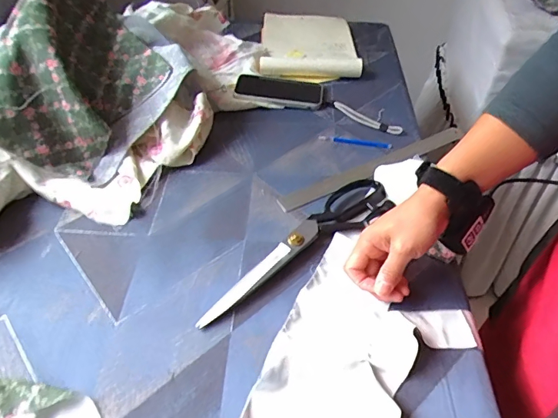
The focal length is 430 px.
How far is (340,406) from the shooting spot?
1.286 ft

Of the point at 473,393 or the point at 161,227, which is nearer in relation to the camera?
the point at 473,393

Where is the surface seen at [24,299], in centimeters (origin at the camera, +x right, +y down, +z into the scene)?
(-28.5, 10.1, 47.9)

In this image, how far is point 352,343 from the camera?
42.7 centimetres

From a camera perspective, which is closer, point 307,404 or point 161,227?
point 307,404

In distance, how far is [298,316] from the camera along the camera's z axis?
449mm

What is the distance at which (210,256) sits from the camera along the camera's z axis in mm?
518

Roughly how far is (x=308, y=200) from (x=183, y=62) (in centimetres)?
27.6

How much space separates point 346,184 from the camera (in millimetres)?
600

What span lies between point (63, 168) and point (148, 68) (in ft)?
0.647

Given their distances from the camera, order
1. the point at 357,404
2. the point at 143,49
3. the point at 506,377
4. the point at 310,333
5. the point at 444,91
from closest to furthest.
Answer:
1. the point at 357,404
2. the point at 310,333
3. the point at 506,377
4. the point at 143,49
5. the point at 444,91

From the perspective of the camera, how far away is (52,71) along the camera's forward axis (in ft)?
1.831

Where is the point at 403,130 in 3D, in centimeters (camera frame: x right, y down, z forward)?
(19.6, -12.5, 67.5)

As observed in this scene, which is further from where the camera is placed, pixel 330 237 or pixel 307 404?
pixel 330 237

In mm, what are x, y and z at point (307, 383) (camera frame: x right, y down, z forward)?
(27, 165, 403)

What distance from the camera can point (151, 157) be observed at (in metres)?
0.616

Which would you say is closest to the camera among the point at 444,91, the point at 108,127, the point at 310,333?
the point at 310,333

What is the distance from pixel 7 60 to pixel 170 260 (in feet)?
1.097

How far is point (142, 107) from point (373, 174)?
35.4 cm

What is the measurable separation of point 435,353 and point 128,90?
1.801 ft

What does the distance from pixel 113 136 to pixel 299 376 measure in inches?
16.29

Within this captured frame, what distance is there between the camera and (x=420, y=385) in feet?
1.335

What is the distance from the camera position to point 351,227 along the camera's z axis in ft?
1.755
